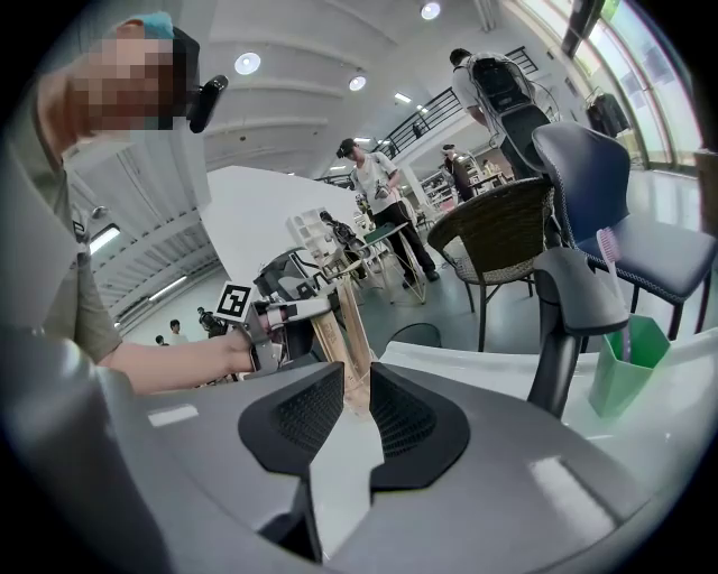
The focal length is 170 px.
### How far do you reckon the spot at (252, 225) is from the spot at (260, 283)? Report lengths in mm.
1121 millimetres

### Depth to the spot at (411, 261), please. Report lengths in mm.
1679 millimetres

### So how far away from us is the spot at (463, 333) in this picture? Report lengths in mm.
842 millimetres

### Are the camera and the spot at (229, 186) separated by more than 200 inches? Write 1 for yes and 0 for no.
0

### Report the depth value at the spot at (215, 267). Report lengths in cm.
354.0 centimetres

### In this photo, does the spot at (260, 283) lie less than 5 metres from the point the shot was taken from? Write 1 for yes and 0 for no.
1

